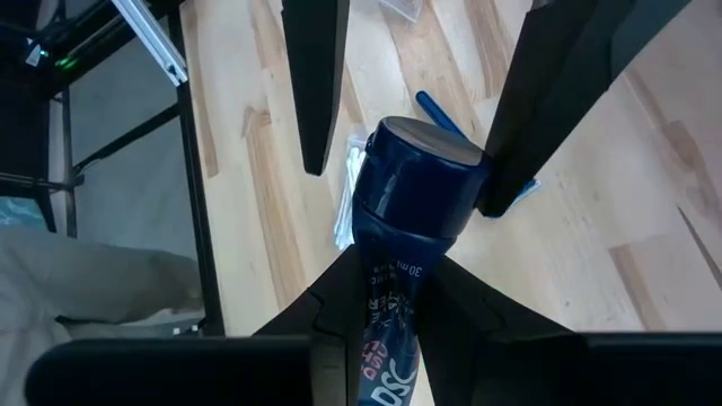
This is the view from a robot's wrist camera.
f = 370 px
From this vantage point, how far off is the short dark tube near (394, 244) (inches)? -> 3.2 inches
Work out which of the spot at (354, 162) and the spot at (403, 191) is closer to the camera. -> The spot at (403, 191)
Please compare the spot at (315, 129) and the spot at (637, 185) and say which is nearer to the camera. -> The spot at (315, 129)
Along the viewing direction, how far away is the spot at (648, 262) (inches)? -> 8.7 inches
the depth at the spot at (201, 309) (inches)? -> 14.2 inches
Along the viewing direction, how far away is the spot at (47, 44) (inches)? -> 19.8 inches
